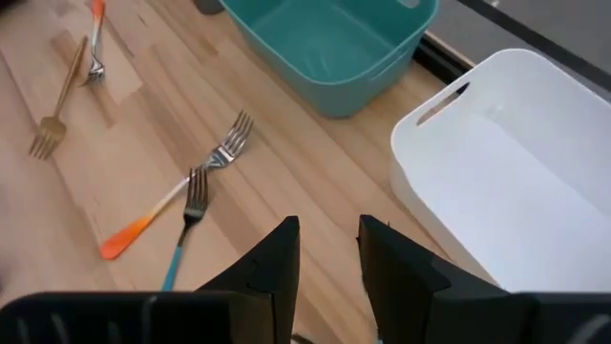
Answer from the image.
### depth of the white bin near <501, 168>
Tell me briefly.
I'd say 28.0 centimeters.

### depth of the fork near <223, 154>
Tell me briefly.
I'd say 32.9 centimeters.

### depth of the orange handle near <115, 245>
Tell me briefly.
I'd say 30.9 centimeters.

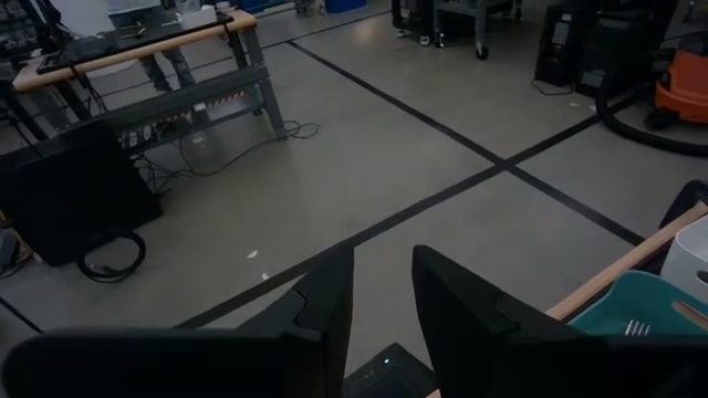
### depth of the teal bin near <639, 299>
Tell me briefly.
I'd say 40.6 centimeters.

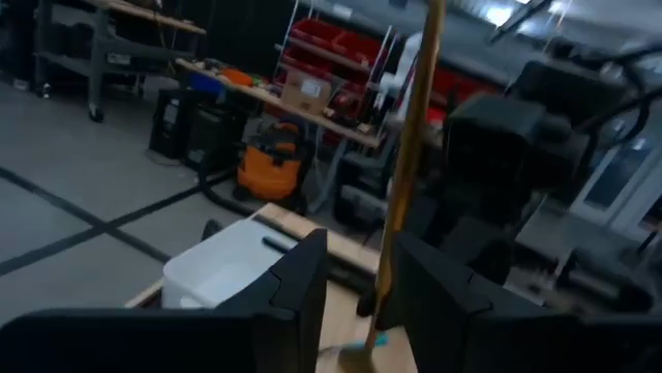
### depth of the white bin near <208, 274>
Tell me briefly.
I'd say 49.9 centimeters.

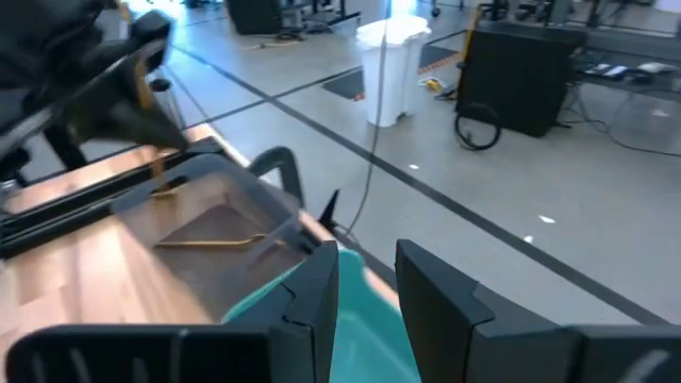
### depth of the teal bin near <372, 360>
Tell me briefly.
I'd say 31.1 centimeters.

